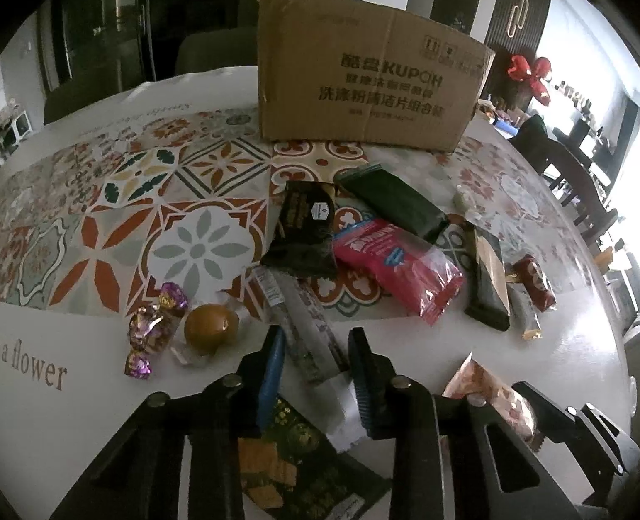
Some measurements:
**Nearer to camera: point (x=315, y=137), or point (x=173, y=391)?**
point (x=173, y=391)

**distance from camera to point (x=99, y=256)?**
roughly 13.7 centimeters

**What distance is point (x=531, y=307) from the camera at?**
roughly 14.3 centimeters

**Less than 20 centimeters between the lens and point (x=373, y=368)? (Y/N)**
Y

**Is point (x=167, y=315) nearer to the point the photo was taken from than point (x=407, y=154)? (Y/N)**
Y

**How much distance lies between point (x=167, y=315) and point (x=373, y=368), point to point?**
roughly 10.4 centimeters

